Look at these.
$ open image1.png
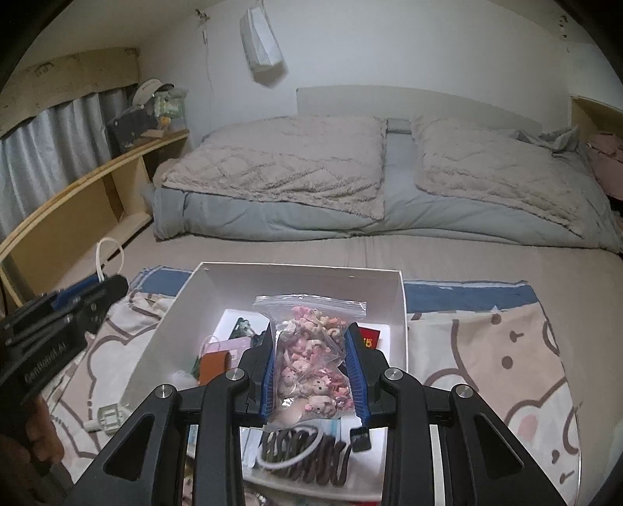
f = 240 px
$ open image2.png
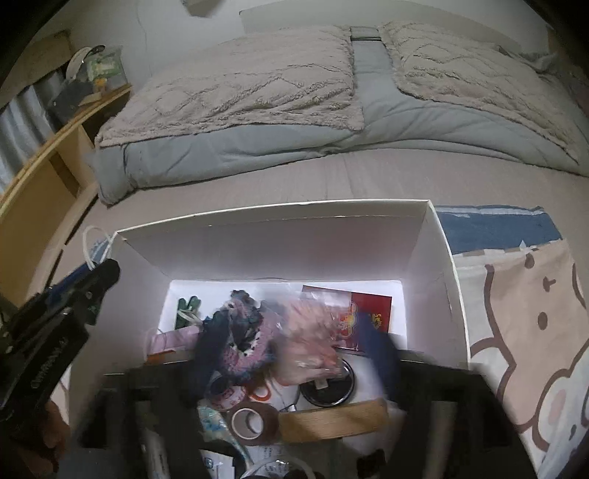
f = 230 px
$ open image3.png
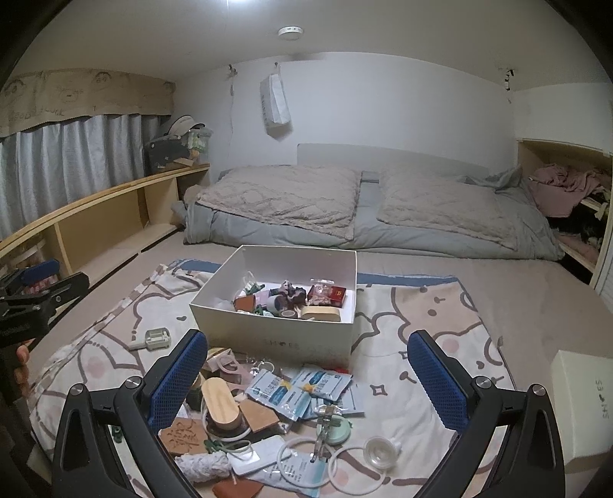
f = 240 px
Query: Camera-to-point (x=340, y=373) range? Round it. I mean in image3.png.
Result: 38 centimetres.
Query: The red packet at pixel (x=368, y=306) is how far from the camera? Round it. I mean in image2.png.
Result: 19 centimetres.
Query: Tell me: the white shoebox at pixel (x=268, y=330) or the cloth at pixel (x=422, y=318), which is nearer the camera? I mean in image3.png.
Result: The white shoebox.
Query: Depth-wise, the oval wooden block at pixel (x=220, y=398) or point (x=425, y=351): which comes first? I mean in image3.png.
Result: Point (x=425, y=351).
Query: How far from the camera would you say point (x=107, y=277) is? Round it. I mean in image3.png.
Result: 65 centimetres.
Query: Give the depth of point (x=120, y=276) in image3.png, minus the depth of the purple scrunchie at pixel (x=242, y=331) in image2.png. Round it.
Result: 47 centimetres.
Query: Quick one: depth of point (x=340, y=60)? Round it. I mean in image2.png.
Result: 38 centimetres.
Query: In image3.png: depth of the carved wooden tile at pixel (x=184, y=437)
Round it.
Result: 24 centimetres.
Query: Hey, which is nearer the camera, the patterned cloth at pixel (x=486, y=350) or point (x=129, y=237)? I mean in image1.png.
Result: The patterned cloth at pixel (x=486, y=350).
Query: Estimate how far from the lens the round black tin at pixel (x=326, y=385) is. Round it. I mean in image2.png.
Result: 17 centimetres.
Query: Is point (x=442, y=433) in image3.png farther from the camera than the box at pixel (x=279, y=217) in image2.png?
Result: Yes.
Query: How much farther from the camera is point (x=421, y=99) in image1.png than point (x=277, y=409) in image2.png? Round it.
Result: 53 centimetres.
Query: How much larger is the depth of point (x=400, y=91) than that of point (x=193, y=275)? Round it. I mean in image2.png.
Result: 11 centimetres.
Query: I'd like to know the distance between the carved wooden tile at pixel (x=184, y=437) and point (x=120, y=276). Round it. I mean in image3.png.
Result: 70 centimetres.
